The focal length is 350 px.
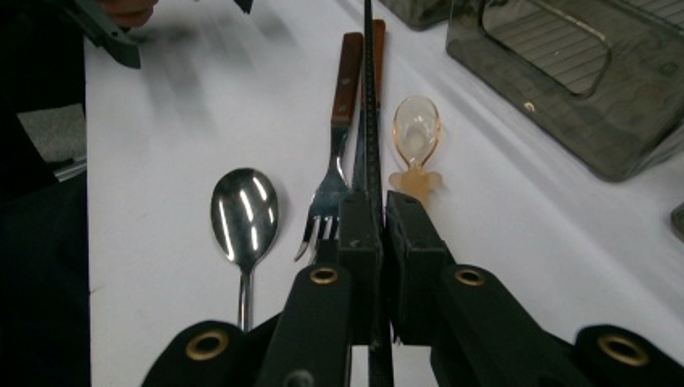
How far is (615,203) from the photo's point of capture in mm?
172

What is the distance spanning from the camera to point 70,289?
9.99 inches

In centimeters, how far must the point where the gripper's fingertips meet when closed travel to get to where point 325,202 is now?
7.9

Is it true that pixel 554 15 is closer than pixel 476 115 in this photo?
Yes

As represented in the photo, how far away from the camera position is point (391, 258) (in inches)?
3.32

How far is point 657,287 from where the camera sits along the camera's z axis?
0.485ft

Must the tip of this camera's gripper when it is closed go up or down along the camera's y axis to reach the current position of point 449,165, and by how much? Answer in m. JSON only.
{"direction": "up", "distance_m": 0.023}

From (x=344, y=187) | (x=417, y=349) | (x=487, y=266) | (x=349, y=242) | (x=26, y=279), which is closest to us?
(x=349, y=242)

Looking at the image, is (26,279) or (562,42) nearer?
(562,42)

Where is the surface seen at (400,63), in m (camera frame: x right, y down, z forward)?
(0.044, -0.096, 0.258)

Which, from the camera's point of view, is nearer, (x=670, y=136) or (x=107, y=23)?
(x=670, y=136)

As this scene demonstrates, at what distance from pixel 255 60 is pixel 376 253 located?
0.253m

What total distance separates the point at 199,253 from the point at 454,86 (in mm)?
191

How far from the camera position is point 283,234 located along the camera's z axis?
0.602 ft

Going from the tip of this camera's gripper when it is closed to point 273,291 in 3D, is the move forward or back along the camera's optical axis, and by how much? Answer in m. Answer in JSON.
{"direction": "forward", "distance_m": 0.054}

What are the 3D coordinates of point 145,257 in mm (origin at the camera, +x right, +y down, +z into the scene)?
(-103, 34, 185)

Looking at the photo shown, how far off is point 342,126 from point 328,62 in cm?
8.0

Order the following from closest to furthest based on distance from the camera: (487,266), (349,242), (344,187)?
(349,242) < (487,266) < (344,187)

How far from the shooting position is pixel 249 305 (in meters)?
0.163

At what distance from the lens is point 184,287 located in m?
0.172

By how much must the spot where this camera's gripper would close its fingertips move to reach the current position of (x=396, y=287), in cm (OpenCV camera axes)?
(0.3, 1.5, -3.4)

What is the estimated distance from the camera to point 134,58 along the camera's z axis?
206 mm

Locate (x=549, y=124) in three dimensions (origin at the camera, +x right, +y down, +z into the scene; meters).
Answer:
(0.118, -0.039, 0.197)

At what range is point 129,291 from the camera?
0.174 metres

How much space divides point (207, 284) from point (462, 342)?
5.69 inches

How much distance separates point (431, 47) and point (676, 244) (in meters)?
0.191

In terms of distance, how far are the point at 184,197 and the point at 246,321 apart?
0.088 m
